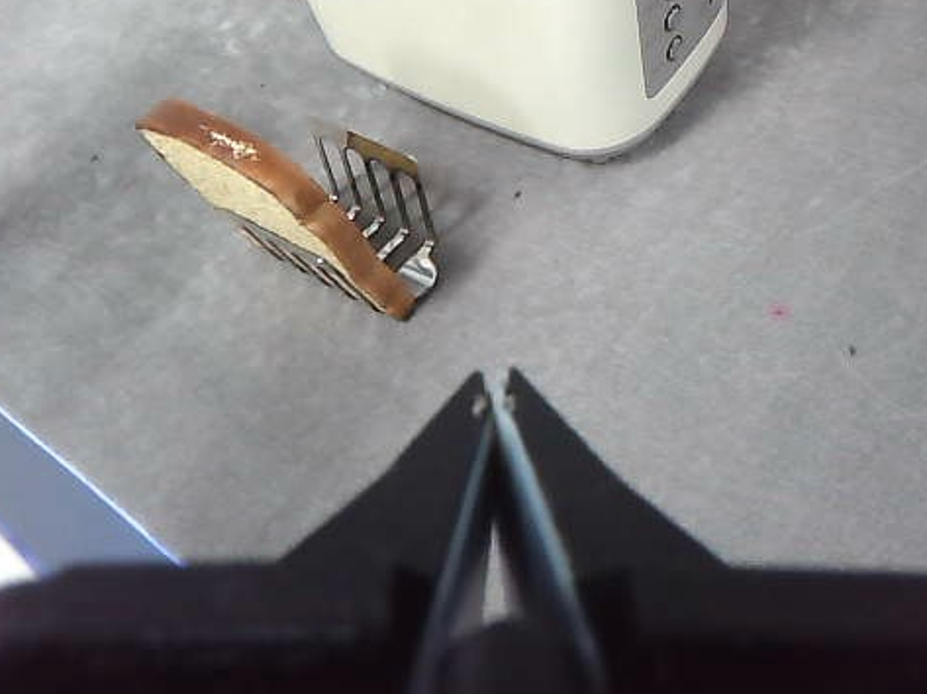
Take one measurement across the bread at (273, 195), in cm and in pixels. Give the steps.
True span ≈ 13.0 cm
Endpoints: (147, 115), (390, 269)
Span in pixels = √((390 − 147)² + (269 − 115)²) = 288 px
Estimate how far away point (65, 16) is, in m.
0.718
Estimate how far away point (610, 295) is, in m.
0.454
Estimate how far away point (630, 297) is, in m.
0.451
